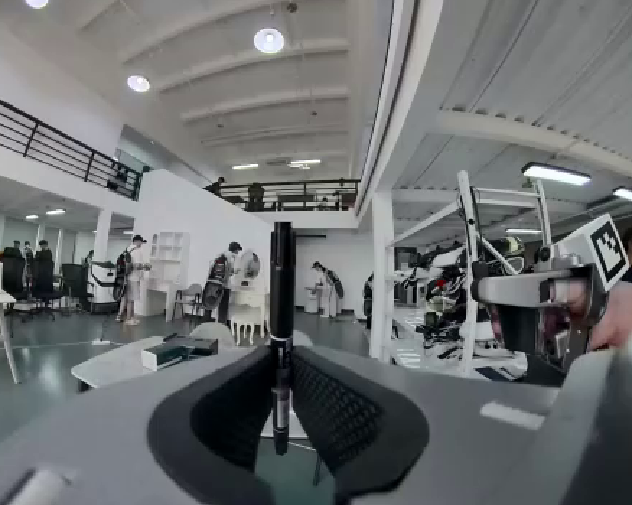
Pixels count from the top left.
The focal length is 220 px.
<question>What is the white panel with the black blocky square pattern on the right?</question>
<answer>It looks like a printed visual tag, attached to a hand-held device.</answer>
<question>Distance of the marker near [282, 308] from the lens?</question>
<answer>Around 0.10 meters.</answer>
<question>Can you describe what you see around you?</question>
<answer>I'm in a large, high-ceilinged room with white walls, a dark floor and an upper level behind a railing. My gripper fingers are holding a slim dark object upright in front of me, and several people wearing backpack-like gear are standing farther back. On the right, a white rack is piled with assorted items, and a hand is beside a device with a black-and-white square marker on it.</answer>
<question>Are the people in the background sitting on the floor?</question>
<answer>No, the people in the background wearing packs are standing.</answer>
